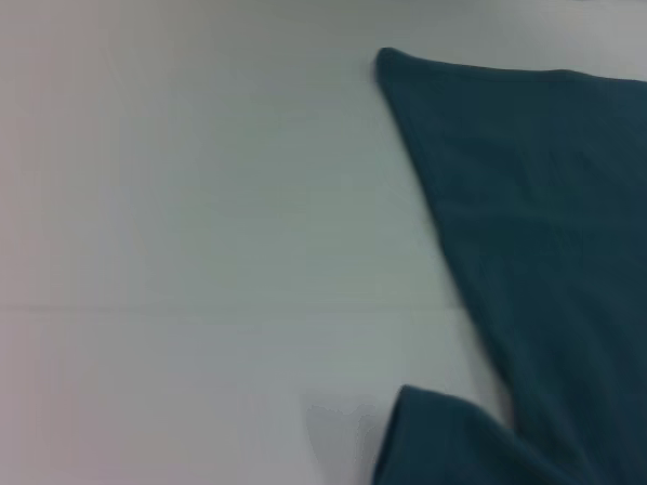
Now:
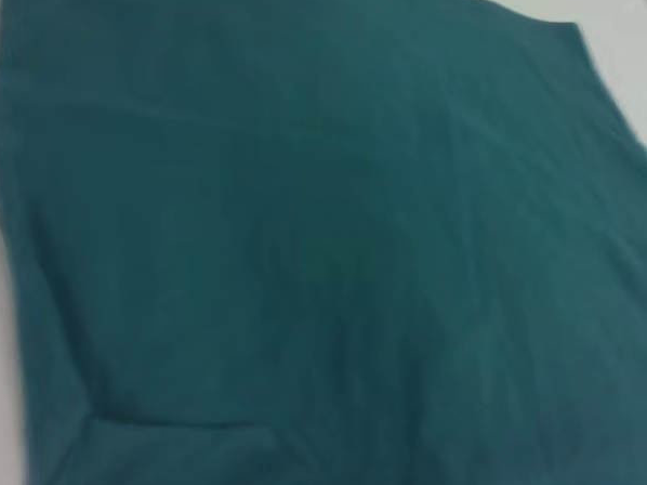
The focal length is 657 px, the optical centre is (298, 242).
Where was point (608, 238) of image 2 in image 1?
out of view
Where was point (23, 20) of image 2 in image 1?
[438, 165]
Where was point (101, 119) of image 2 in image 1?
[527, 228]
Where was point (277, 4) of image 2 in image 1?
[622, 130]
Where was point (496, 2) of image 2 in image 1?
out of view
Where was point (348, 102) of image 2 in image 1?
out of view
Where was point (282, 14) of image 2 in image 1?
[631, 137]
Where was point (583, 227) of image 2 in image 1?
out of view
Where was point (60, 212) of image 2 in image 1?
[531, 297]
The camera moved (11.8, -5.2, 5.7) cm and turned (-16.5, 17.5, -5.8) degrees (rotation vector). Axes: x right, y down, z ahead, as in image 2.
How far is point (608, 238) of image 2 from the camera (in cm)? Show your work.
Match in image 1: out of view, so can't triangulate
Estimated depth ≈ 45.5 cm
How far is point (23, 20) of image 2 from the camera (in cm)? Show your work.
Match in image 1: (438, 165)
Lens distortion: small
With the camera's turn undone = (438, 165) rotated by (16.5, -17.5, 5.8) degrees = (254, -31)
Shift in x = 254 - 23 = 231 px
Pixels from centre = 254 - 298 = -44 px
Depth = (focal length * move right - pixels from centre * move ahead) / shift = (657 * 11.8 - (-44) * 5.7) / 231 = (7752.6 - (-250.8)) / 231 = 8003.4 / 231 = 34.6 cm
